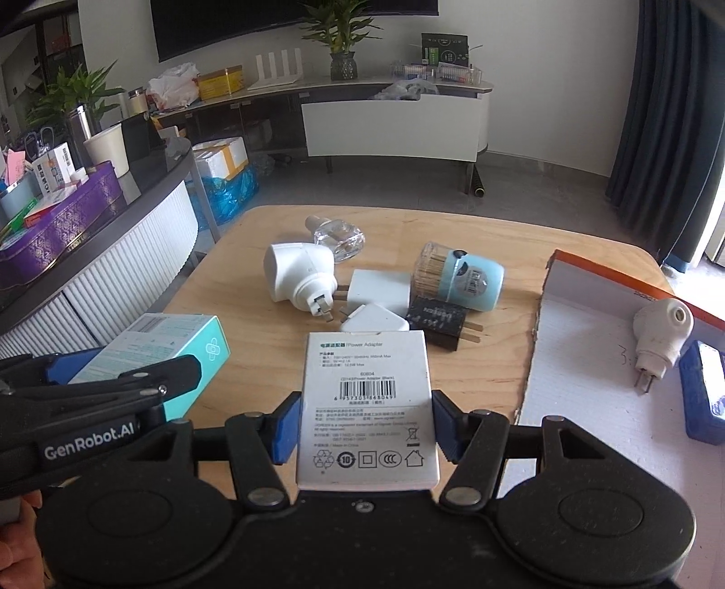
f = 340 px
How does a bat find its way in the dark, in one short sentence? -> Many bats make high-pitched calls and listen for the echoes.
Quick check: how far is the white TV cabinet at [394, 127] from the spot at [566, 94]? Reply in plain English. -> About 86.7 cm.
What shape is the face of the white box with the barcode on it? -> Rectangular with straight edges
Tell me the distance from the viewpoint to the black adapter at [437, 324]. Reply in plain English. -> Depth: 24.7 cm.
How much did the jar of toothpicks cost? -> The photo doesn't show what the jar of toothpicks cost, so I can't tell.
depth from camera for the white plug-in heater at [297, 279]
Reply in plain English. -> Approximately 26.3 cm.
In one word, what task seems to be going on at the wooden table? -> Sorting
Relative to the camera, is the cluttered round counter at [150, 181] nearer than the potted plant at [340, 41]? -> yes
